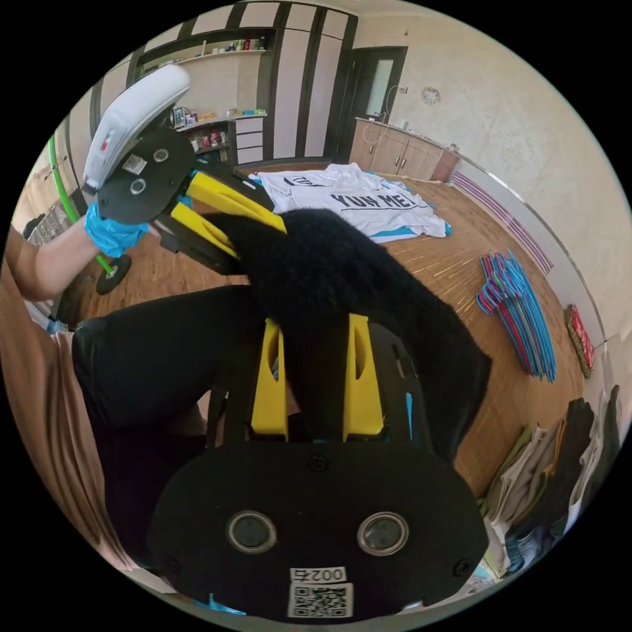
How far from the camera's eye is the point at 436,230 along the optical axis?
0.531 metres

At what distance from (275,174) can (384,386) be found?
836 millimetres

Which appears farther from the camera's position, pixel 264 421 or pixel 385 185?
pixel 385 185

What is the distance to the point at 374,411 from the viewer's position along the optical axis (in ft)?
0.209

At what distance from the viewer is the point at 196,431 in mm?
268

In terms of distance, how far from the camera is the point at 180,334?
0.708ft

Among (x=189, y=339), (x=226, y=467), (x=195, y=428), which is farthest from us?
(x=195, y=428)

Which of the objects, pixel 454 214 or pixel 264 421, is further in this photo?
pixel 454 214

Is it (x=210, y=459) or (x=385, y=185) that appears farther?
(x=385, y=185)

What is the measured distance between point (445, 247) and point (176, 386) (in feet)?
2.579

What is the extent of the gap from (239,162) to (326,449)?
3072mm

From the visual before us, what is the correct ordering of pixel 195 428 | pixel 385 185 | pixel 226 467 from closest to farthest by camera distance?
1. pixel 226 467
2. pixel 195 428
3. pixel 385 185

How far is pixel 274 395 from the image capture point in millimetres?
70

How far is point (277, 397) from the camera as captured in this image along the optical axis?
2.71 inches

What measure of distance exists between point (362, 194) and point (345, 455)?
77.1cm

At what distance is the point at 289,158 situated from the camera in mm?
2200

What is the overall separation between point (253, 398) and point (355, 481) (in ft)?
0.157

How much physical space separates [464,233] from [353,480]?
1.008m

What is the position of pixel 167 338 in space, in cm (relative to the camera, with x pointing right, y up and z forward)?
(-20.7, -2.6, 20.4)

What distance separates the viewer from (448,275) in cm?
43.4

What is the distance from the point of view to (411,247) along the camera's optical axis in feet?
1.521

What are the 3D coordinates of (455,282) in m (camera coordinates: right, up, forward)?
(0.387, 0.105, 0.427)

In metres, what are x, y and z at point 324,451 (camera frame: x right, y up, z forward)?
(0.002, -0.039, 0.047)
